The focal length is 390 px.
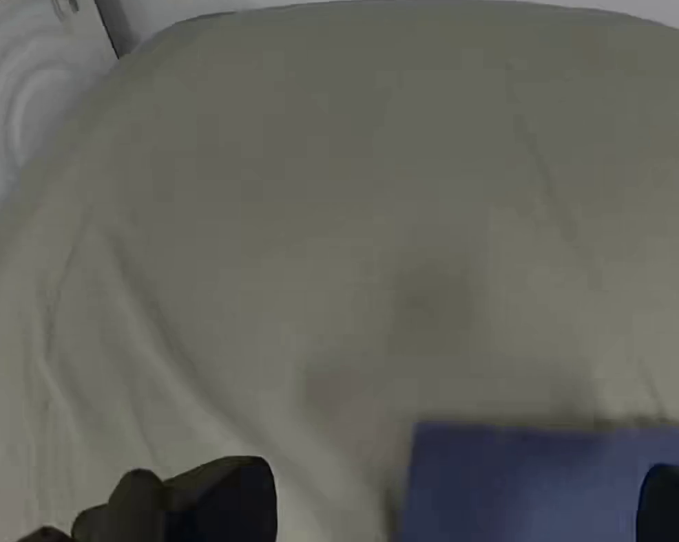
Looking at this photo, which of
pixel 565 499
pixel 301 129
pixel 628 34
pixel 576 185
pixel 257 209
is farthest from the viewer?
pixel 628 34

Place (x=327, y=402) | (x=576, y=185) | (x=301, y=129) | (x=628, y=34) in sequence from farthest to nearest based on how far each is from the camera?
(x=628, y=34) → (x=301, y=129) → (x=576, y=185) → (x=327, y=402)

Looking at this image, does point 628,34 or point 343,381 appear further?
point 628,34

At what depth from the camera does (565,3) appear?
0.568 m

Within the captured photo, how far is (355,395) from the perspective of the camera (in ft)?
0.628

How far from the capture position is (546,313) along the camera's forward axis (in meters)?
0.187

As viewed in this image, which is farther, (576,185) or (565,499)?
(576,185)

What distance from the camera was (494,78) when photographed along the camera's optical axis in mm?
342

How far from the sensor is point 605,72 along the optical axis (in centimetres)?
32.4

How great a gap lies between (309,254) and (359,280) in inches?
1.63

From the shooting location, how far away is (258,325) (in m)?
0.232

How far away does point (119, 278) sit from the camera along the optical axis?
0.972 ft

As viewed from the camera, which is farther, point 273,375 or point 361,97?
point 361,97

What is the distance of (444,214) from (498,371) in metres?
0.111

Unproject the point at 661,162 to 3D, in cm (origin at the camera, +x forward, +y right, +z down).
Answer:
(22.9, 24.9, -9.5)

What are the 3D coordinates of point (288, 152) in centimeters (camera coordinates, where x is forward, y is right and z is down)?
(32.8, -4.7, -10.0)

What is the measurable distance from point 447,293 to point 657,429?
135 mm

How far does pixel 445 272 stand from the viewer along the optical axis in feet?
0.717

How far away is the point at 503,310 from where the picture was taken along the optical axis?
195mm

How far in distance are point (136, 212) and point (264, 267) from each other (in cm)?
17.3

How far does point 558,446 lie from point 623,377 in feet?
0.170

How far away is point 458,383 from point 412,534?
3.01 inches

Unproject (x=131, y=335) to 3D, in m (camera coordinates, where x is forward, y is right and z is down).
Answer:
(0.258, -0.151, 0.042)
